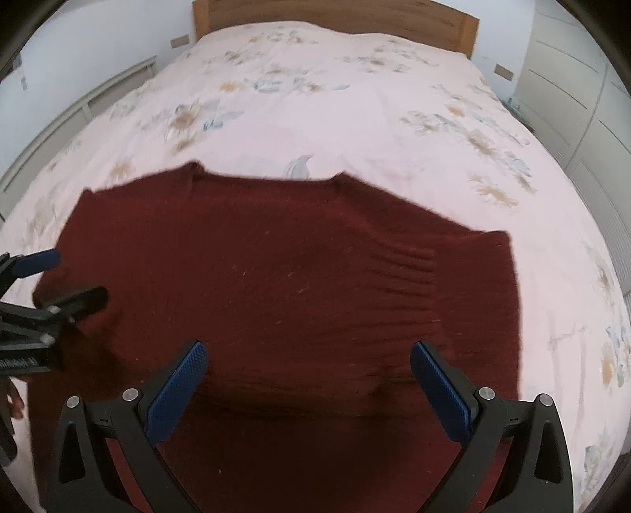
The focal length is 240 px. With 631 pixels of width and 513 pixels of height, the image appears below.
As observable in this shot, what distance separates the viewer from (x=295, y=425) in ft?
0.407

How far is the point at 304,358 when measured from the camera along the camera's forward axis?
145 millimetres

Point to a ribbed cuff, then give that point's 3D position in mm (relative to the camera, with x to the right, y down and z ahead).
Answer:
(410, 268), at (75, -1, 177)

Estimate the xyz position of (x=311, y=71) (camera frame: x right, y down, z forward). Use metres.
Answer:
(-0.001, -0.550, 0.513)

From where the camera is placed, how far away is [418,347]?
102 mm

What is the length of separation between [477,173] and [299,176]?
0.261 metres

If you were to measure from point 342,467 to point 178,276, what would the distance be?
17.6 centimetres

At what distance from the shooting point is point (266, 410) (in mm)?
127

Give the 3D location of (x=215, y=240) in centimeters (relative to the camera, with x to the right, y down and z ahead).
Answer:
(-7.8, -2.4, 18.5)

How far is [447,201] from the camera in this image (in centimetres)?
23.6

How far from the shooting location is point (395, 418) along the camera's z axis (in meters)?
0.127

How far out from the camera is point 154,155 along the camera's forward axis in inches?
11.01

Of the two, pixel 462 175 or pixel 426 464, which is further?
pixel 462 175

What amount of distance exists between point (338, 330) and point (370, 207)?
11.7cm

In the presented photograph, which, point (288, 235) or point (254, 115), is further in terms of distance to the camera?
point (254, 115)

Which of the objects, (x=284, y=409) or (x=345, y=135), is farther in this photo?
(x=345, y=135)

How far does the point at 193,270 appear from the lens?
0.564 feet

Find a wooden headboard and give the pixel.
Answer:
(335, 12)

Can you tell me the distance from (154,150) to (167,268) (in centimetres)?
25.4
